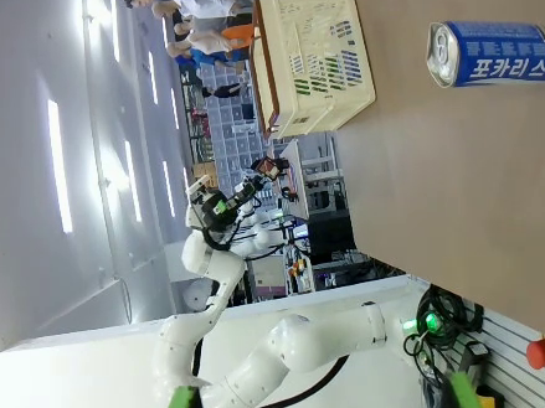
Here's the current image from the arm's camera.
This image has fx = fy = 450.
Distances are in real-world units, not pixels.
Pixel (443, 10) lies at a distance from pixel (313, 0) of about 0.313 m.
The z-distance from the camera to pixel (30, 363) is 1.300 m.
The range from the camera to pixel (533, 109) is 0.440 m.
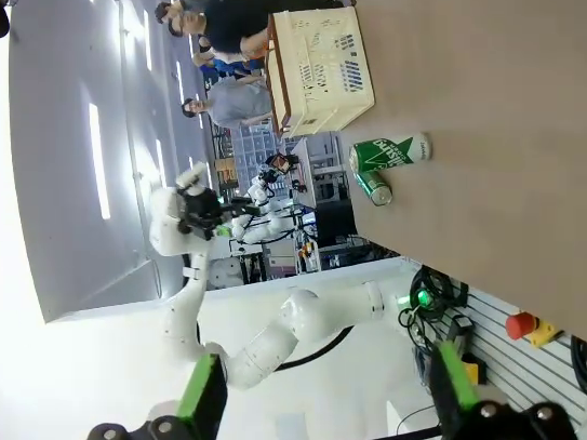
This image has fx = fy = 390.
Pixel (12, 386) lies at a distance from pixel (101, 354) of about 0.569 m.
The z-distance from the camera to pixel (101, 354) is 1.302 m.
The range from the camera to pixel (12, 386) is 1.314 m.
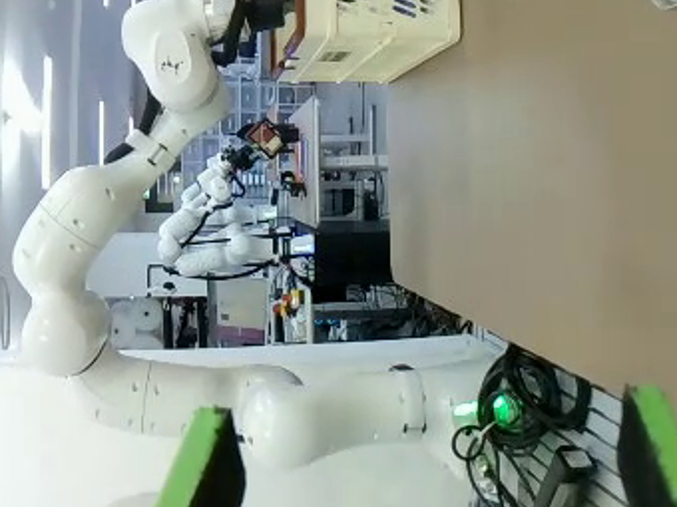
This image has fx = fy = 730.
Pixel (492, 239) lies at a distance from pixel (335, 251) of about 2.607 m.
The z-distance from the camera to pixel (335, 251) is 3.522 m.
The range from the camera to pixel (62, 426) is 1.249 m.
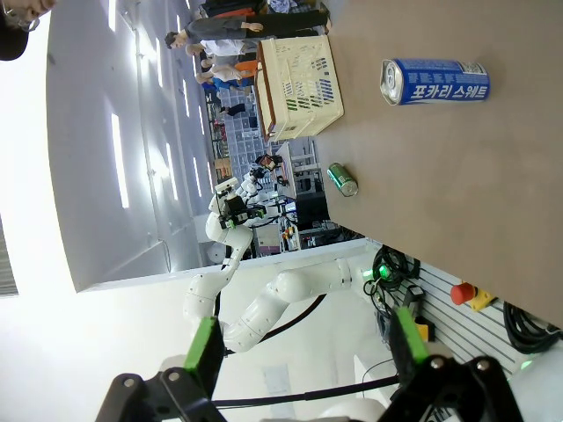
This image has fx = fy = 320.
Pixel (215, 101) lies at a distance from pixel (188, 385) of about 5.356 m.
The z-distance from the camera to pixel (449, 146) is 0.467 m.
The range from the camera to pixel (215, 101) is 4.961 m.
